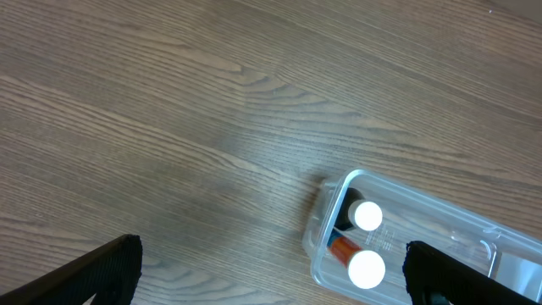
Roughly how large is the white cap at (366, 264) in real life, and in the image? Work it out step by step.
Real span ≈ 3.4 cm
Opposite edges: (366, 250), (366, 288)
Span in the image = 288 - 250 = 38 px
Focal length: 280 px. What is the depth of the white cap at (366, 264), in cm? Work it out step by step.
Depth = focal length · real span / span in the image = 280 · 3.4 / 38 = 25.1 cm
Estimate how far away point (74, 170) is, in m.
0.35
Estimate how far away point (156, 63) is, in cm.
37.0
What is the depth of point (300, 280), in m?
0.38
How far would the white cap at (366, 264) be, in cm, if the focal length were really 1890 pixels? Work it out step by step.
Depth = focal length · real span / span in the image = 1890 · 3.4 / 38 = 169.1 cm
